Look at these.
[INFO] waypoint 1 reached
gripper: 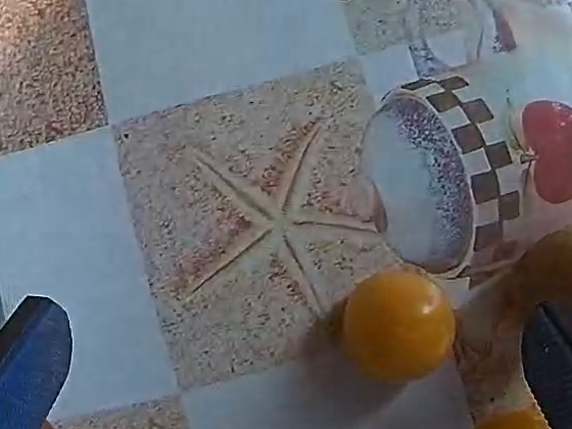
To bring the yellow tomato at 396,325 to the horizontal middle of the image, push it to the left.
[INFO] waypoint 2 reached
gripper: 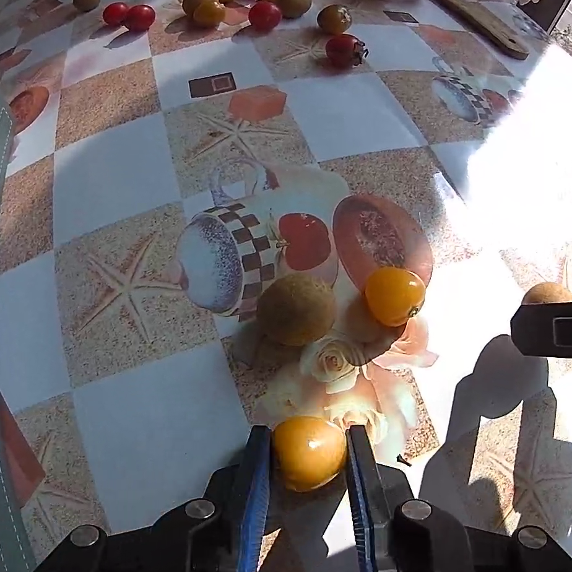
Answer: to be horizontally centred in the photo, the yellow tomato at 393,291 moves left.
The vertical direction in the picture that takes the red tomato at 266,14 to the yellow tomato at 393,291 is down.
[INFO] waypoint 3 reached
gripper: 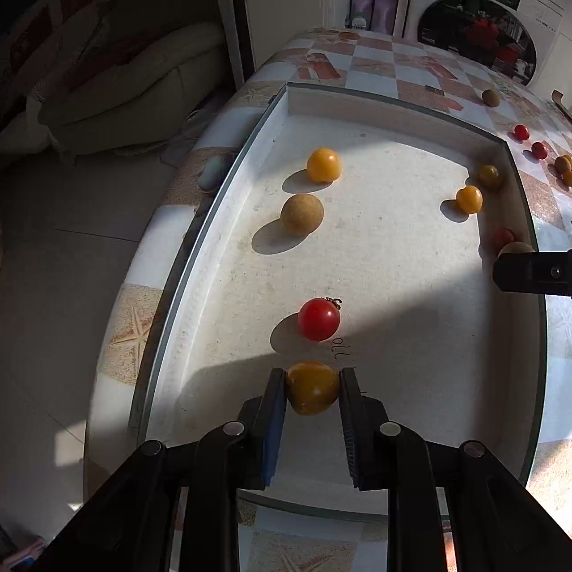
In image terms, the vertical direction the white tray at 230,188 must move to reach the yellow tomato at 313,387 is down.
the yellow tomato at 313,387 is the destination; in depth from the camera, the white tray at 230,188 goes closer
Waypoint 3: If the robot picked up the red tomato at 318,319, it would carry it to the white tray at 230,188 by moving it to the left in the frame.
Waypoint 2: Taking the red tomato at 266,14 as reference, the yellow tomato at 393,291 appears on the right side in the photo.
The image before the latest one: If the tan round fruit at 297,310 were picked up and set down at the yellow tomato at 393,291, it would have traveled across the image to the right.
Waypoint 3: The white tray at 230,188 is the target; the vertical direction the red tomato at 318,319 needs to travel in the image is up.
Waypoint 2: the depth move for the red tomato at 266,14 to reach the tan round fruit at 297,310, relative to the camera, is closer
